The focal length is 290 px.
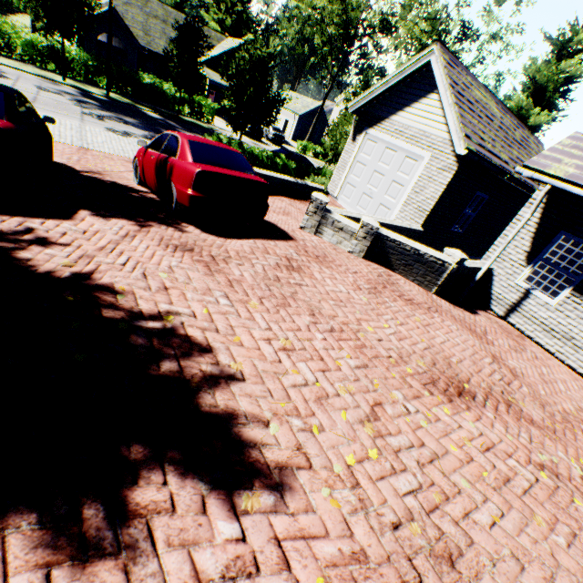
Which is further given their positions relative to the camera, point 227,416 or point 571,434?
point 571,434

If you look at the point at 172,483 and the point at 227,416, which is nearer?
the point at 172,483

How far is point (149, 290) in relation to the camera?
3.62m

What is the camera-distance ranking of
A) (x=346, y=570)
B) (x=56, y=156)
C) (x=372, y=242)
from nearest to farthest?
(x=346, y=570), (x=372, y=242), (x=56, y=156)

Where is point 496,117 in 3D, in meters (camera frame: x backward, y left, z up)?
(-11.12, -7.80, 6.62)

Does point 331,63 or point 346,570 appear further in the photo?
point 331,63

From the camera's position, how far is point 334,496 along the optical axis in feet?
7.87

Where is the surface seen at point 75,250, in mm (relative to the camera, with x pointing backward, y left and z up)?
(-3957, 2937, 563)

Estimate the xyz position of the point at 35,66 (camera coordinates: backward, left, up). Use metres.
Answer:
(-19.48, 17.14, 15.07)

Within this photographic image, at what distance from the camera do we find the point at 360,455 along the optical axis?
2.79 metres

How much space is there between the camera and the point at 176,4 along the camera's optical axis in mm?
59281

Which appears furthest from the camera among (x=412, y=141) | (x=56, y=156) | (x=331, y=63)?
(x=331, y=63)

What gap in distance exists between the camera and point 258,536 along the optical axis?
6.57 feet

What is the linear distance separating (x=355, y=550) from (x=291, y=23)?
320 feet

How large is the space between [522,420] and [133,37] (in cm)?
3867

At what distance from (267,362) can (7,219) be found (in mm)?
4245

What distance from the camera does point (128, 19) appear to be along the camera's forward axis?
93.6ft

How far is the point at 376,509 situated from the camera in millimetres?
2434

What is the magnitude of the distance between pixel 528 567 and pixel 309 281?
165 inches

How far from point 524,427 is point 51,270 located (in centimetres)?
669

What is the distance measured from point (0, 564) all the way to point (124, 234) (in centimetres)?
417

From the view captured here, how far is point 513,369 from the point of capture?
586cm

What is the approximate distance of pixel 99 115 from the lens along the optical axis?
51.7ft
